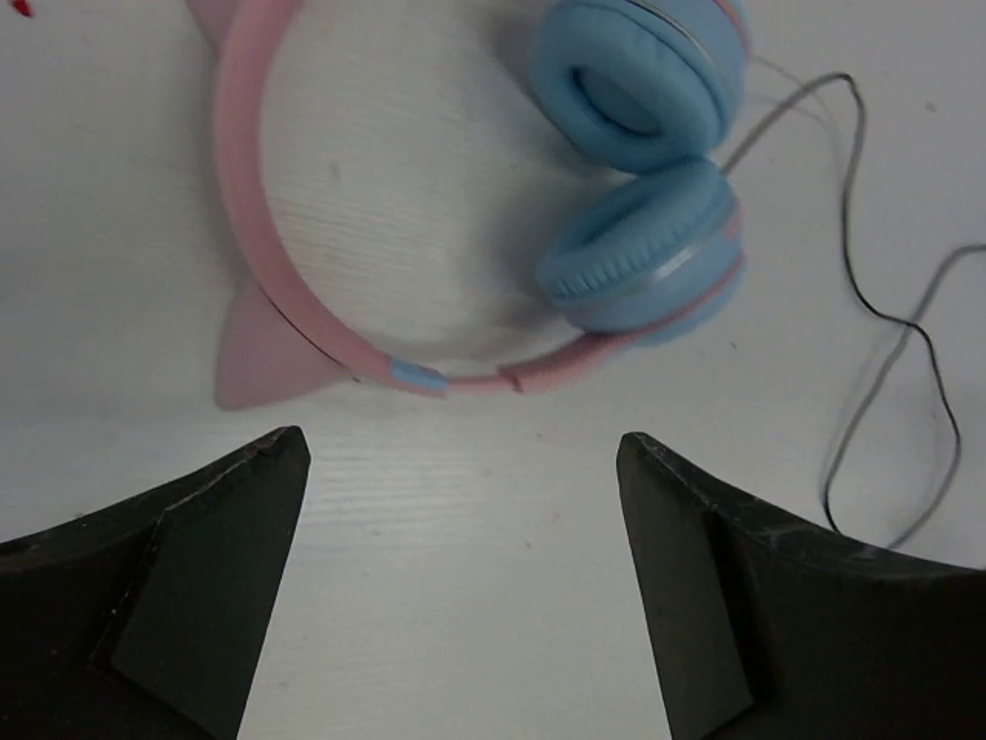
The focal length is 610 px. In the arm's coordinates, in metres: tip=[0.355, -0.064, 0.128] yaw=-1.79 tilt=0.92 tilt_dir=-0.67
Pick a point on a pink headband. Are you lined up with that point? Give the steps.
Pink headband: pixel (288, 347)
Spot straight below the gripper: (335, 395)
Error right in the image ≈ -0.019 m
Error up in the image ≈ 0.019 m
Image right, in the arm's axes = (cos(yaw), sin(yaw)) = (cos(-1.79), sin(-1.79)) = (-0.217, -0.976)
Image up, in the arm's axes = (-sin(yaw), cos(yaw)) = (0.976, -0.217)
Move = error right × image right + error up × image up = -0.019 × (-0.217, -0.976) + 0.019 × (0.976, -0.217) = (0.023, 0.014) m
New position = tip + move = (0.355, -0.064) + (0.023, 0.014) = (0.378, -0.050) m
Distance to move = √(0.023² + 0.014²) = 0.027 m
Lined up (within 0.02 m)? 0.027 ≥ 0.02, so no
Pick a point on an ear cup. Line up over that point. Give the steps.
Ear cup: pixel (641, 85)
Spot straight below the gripper: (335, 395)
Error right in the image ≈ 0.086 m
Error up in the image ≈ 0.111 m
Image right, in the arm's axes = (cos(yaw), sin(yaw)) = (cos(-1.79), sin(-1.79)) = (-0.217, -0.976)
Image up, in the arm's axes = (-sin(yaw), cos(yaw)) = (0.976, -0.217)
Move = error right × image right + error up × image up = 0.086 × (-0.217, -0.976) + 0.111 × (0.976, -0.217) = (0.090, -0.108) m
New position = tip + move = (0.355, -0.064) + (0.090, -0.108) = (0.445, -0.172) m
Distance to move = √(0.090² + (-0.108)²) = 0.141 m
Lined up to begin with (within 0.02 m)? 0.141 ≥ 0.02, so no
